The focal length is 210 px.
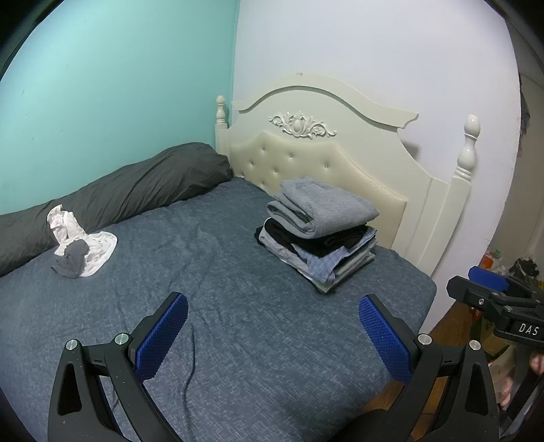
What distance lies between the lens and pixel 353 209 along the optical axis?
50.2 cm

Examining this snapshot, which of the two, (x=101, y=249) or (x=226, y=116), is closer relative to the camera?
(x=101, y=249)

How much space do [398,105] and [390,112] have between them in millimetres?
118

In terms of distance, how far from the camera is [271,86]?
0.83 m

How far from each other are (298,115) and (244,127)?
0.42m

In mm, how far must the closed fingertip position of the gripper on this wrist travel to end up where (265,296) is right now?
474

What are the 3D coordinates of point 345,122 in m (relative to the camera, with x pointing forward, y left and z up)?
(0.667, -0.268, 0.405)

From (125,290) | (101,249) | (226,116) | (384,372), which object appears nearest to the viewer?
(384,372)

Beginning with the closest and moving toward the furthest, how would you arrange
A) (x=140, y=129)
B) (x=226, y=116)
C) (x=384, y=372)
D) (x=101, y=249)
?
(x=384, y=372), (x=101, y=249), (x=140, y=129), (x=226, y=116)

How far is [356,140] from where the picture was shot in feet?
2.20

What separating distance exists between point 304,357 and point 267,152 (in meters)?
0.93

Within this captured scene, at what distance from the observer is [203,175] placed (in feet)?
3.55

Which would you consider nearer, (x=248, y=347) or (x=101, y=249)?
(x=248, y=347)

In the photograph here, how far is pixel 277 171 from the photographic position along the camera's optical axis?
101.9cm

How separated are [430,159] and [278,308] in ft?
2.35

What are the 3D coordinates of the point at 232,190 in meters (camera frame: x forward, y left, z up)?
(1.151, 0.235, 0.234)

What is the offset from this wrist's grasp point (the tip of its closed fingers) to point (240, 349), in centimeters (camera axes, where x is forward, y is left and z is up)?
(30.5, 7.7, -24.4)

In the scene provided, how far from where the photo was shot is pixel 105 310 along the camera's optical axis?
0.45 metres

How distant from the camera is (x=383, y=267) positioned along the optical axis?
0.63 meters

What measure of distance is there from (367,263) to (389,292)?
0.14 m

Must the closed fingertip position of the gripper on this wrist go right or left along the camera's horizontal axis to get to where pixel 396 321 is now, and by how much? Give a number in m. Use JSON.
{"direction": "right", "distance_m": 0.059}

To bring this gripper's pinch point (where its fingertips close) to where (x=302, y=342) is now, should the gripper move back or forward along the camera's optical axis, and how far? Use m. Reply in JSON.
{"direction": "forward", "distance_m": 0.315}

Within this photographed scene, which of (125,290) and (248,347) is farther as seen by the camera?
(125,290)

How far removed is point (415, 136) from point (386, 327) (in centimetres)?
77.3

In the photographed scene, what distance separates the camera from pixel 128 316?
0.46 m

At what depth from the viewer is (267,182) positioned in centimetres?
110.0

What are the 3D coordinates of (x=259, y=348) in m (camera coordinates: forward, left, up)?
(0.436, 0.034, -0.275)
